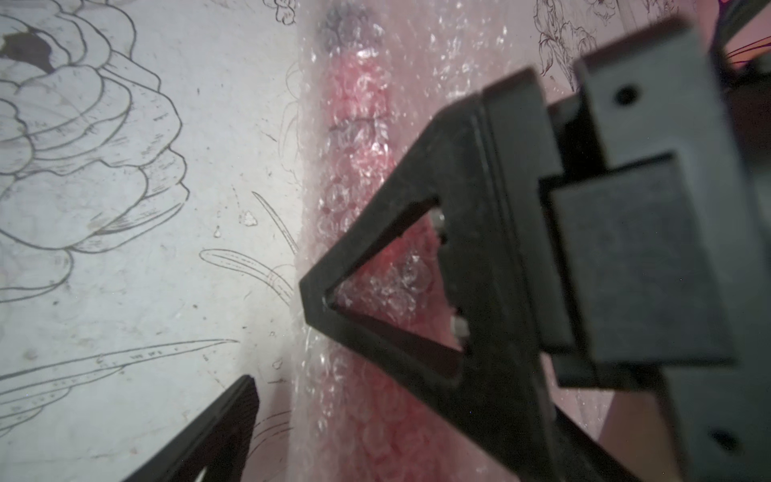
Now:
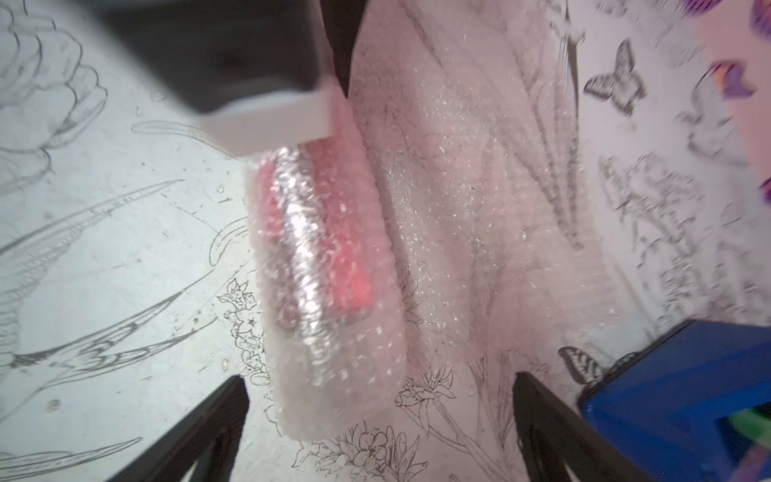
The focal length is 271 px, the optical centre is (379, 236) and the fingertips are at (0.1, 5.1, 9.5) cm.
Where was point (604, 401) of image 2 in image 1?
out of view
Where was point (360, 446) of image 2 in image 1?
out of view
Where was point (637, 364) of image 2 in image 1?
out of view
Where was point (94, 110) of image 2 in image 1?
[163, 215]
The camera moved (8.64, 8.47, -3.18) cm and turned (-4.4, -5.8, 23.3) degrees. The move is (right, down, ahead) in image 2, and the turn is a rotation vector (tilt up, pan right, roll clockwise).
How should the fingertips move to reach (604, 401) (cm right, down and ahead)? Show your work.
In image 1: out of view, so can't triangulate
Depth by eye: about 19.6 cm
Right of the camera: about 16.3 cm
Down from the camera: about 11.2 cm
Offset = (right, down, depth) - fingertips = (16.3, 11.2, 19.6) - (0.1, 5.1, 9.5) = (16.2, 6.1, 10.1) cm
If I closed now, would that point be between the fingertips? no
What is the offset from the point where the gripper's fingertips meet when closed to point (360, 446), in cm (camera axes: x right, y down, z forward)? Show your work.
In image 1: out of view, so can't triangulate
Depth by eye: about 16.3 cm
Right of the camera: about -1.2 cm
Down from the camera: about 11.8 cm
Offset = (right, down, depth) - fingertips = (-1.2, 11.8, 16.3) - (0.1, 5.1, 9.5) = (-1.3, 6.7, 6.8) cm
If I closed now, would that point be between the fingertips? no
